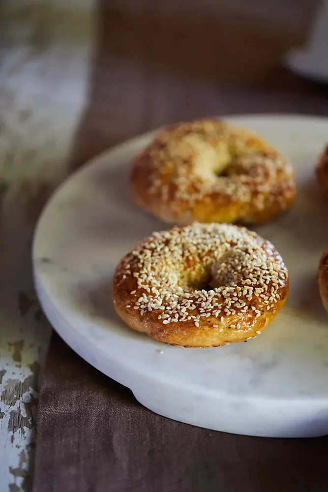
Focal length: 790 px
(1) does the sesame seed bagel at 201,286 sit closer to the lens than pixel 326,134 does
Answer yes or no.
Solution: Yes.
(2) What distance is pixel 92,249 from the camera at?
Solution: 45.3 cm.
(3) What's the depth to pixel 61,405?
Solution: 39.3 cm.
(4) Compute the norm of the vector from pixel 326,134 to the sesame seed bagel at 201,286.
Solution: 17.3 cm.
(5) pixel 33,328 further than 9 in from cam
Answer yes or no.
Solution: Yes.
